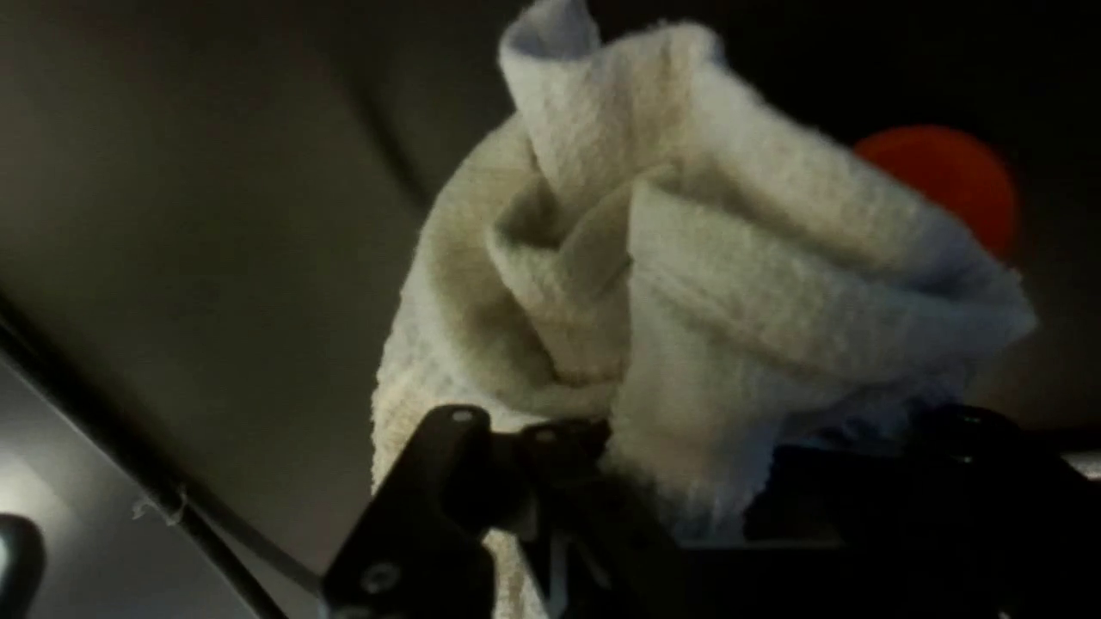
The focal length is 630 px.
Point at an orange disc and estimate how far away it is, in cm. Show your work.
Location: (955, 185)
Edges: (892, 128), (1018, 220)
Size in the image = sqrt((1018 - 892)**2 + (220 - 128)**2) = 156 px
Physical size ~ 3.0 cm
Distance = focal length * physical size / size in the image = 630 * 3.0 / 156 = 12.1 cm
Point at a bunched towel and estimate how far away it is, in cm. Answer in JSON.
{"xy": [748, 293], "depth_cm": 11.1}
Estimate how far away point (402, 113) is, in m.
0.154
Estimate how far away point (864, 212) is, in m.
0.109
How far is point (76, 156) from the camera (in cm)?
19.1
